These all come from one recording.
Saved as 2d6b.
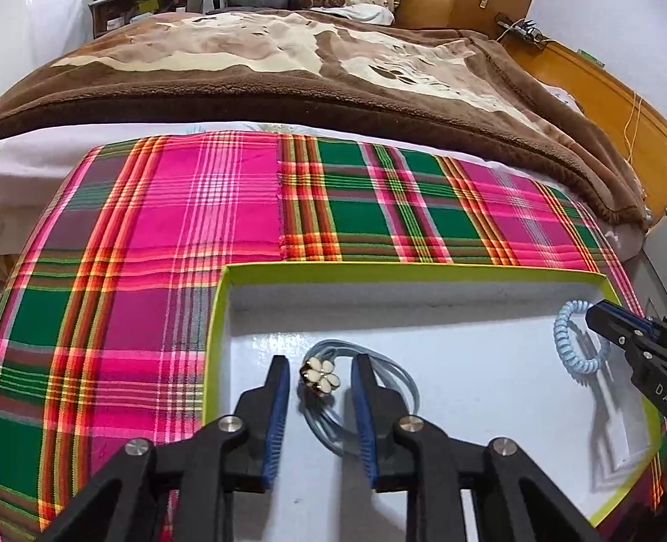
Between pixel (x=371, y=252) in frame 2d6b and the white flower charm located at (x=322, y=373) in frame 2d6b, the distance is 8.9 centimeters.
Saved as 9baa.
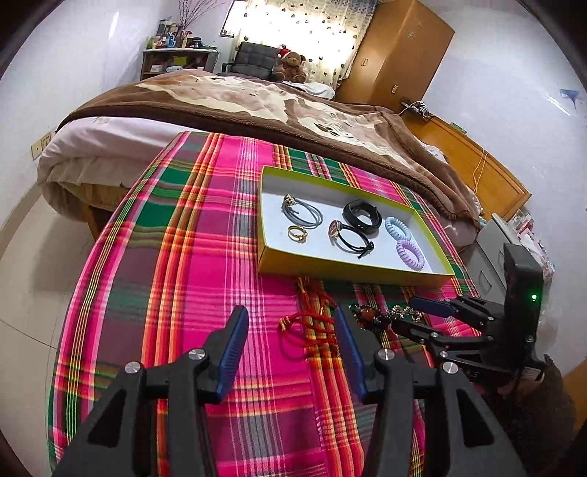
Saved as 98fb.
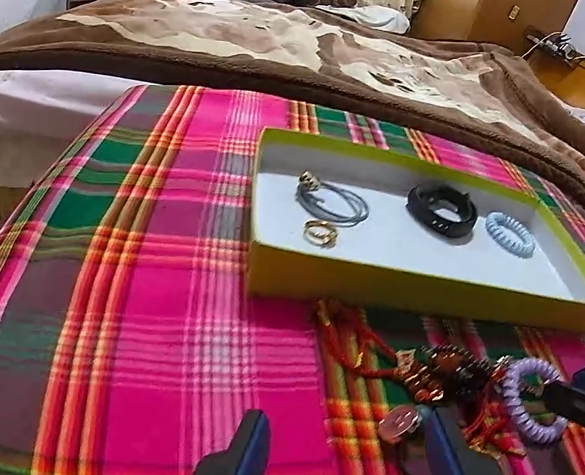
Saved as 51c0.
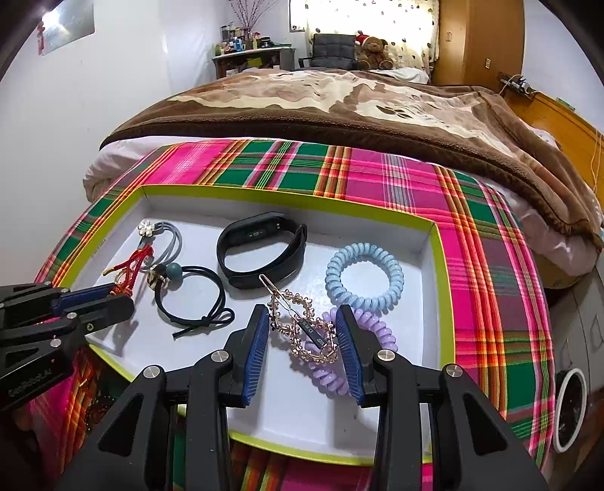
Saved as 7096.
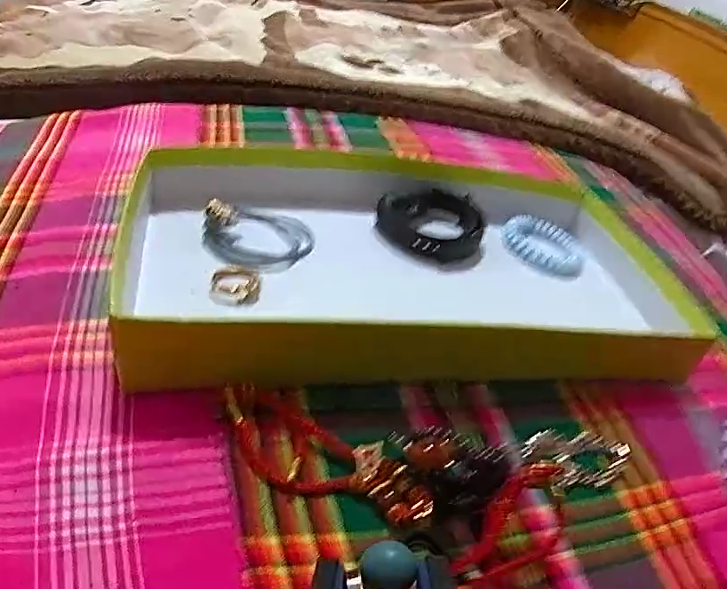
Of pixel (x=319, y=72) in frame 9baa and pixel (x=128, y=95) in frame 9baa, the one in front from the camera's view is pixel (x=128, y=95) in frame 9baa.
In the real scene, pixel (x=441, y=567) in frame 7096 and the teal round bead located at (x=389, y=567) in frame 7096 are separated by 1.3 centimeters, point to point.
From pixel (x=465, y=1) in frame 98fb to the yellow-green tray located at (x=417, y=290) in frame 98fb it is 224.4 centimeters.
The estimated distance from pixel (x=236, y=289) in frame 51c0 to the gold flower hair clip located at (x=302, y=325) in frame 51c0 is 5.3 centimeters.
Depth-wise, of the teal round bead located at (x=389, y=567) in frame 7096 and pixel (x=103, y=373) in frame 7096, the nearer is the teal round bead located at (x=389, y=567) in frame 7096.
